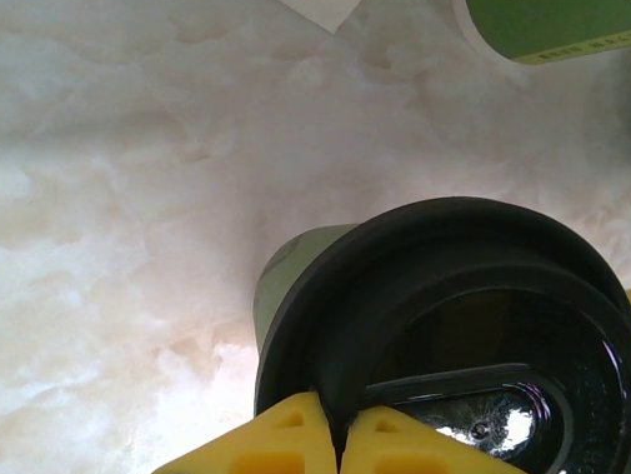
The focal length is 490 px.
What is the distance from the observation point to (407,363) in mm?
89

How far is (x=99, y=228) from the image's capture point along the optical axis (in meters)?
0.188

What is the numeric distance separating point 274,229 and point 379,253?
0.114 metres

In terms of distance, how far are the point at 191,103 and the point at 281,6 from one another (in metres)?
0.053

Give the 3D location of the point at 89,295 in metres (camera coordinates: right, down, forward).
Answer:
(-0.086, 0.022, 0.189)

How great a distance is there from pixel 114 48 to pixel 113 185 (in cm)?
5.0

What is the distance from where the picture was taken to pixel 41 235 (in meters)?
0.183

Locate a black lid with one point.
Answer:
(470, 343)

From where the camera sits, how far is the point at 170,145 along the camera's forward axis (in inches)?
7.54

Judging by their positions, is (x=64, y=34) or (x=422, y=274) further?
(x=64, y=34)

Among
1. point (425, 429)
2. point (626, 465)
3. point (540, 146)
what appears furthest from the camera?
point (540, 146)

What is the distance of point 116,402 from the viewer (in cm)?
19.4

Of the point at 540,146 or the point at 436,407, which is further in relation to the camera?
the point at 540,146

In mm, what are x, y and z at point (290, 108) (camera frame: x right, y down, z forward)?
(-10, -52, 202)

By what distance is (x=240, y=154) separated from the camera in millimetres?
198

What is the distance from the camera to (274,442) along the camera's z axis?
0.243 feet

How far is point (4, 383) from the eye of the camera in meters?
0.184
